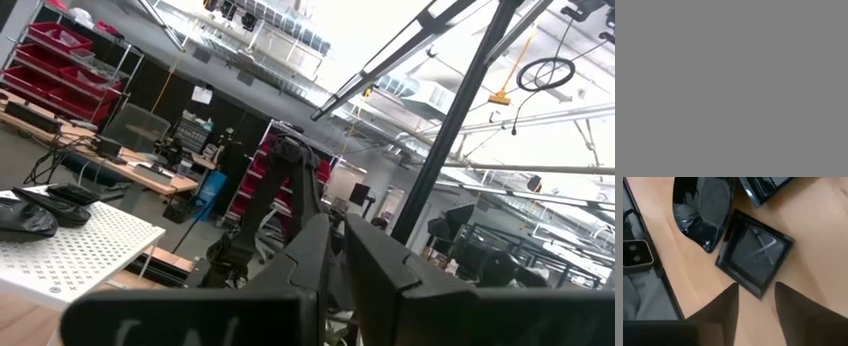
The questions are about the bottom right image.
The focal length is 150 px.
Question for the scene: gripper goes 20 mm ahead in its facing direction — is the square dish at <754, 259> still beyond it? Yes
